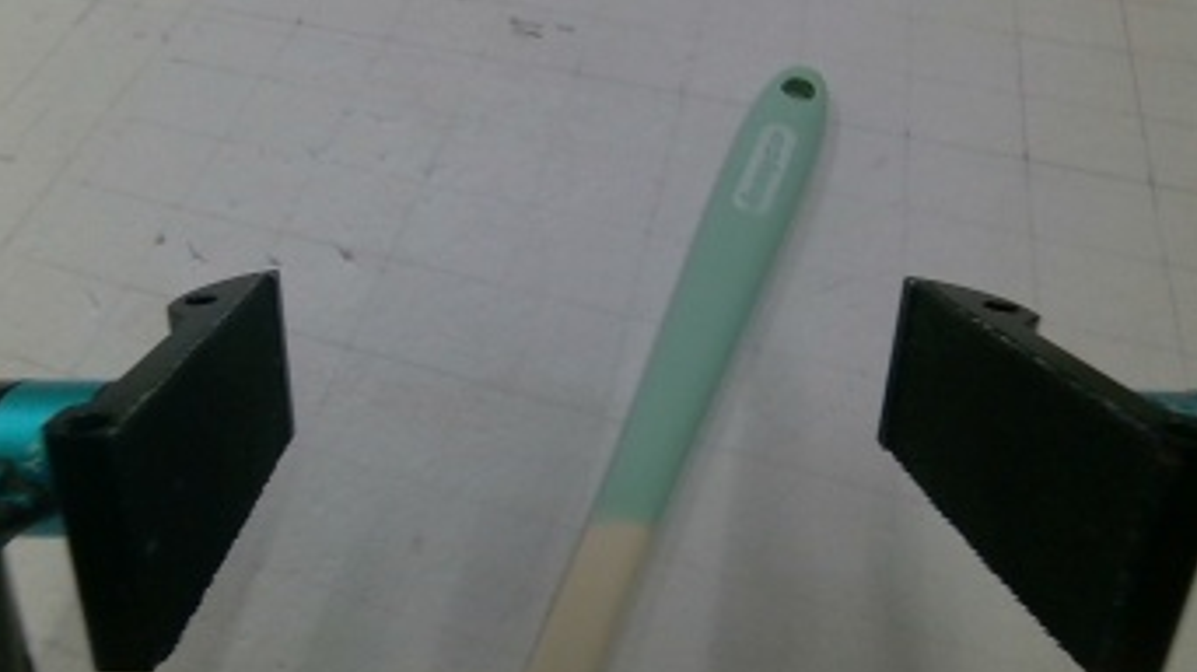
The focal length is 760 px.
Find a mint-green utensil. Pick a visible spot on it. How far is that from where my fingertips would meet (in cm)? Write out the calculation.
Where the fingertips would meet: at (576, 327), depth ≈ 11.4 cm
Mint-green utensil: at (715, 313), depth ≈ 13.9 cm
Ahead = object depth − fingertip depth = 13.9 − 11.4 = 2.5 cm
Right of the fingertips ≈ 2.8 cm
Down from the fingertips ≈ -0.1 cm
Total distance = √(ahead² + right² + down²) = √(2.5² + 2.8² + (-0.1)²) = 3.8 cm
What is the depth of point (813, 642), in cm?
11.1
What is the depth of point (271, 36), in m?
0.186
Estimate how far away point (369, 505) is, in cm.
12.4
